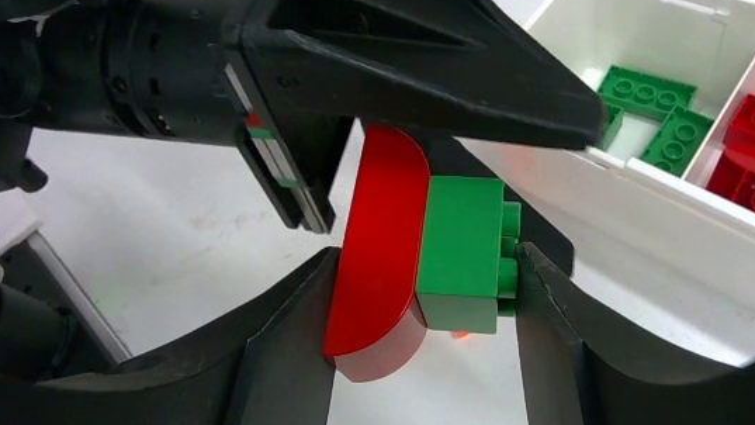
### Compared with the green lego @ <471, 230>, does the green brick @ <647, 96> have more room between it and the photo's bottom edge?
yes

### If a robot asked for the leftmost of the green lego @ <471, 230> and the green brick @ <647, 96> picked the green lego @ <471, 230>, did it make a mistake?
no

### Poking the green lego @ <471, 230> so it drifts away from the green brick @ <647, 96>: right or left side, as the camera sees it?
right

